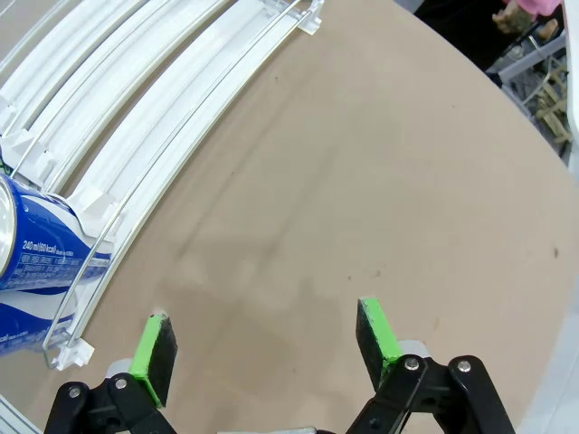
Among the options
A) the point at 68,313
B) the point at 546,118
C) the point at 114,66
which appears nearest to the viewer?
the point at 68,313

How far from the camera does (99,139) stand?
229 millimetres

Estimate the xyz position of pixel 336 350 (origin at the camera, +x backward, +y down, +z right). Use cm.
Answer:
(-25.5, 10.2, 3.8)

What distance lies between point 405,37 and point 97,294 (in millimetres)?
401

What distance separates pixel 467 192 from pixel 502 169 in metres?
0.07

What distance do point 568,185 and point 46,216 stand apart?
0.58 meters

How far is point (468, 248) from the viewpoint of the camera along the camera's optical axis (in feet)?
0.98

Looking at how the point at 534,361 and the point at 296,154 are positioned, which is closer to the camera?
the point at 296,154

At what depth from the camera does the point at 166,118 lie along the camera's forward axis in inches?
9.58

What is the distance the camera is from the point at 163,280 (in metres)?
0.23

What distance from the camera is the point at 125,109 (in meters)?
0.24

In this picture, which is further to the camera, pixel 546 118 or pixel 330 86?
pixel 546 118

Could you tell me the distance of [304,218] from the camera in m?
0.26

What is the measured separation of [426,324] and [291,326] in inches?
5.02

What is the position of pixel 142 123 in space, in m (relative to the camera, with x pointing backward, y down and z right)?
(-0.238, -0.083, -0.120)

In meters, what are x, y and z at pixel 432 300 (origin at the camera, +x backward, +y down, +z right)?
(-0.281, 0.070, 0.132)

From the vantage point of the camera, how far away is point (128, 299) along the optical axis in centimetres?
22.5

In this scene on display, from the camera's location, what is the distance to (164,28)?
253 mm

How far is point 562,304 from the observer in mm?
331

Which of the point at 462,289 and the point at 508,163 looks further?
the point at 508,163

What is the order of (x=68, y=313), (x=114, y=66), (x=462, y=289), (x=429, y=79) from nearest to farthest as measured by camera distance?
(x=68, y=313), (x=114, y=66), (x=462, y=289), (x=429, y=79)

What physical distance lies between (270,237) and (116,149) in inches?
5.62

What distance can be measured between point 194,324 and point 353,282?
0.431ft
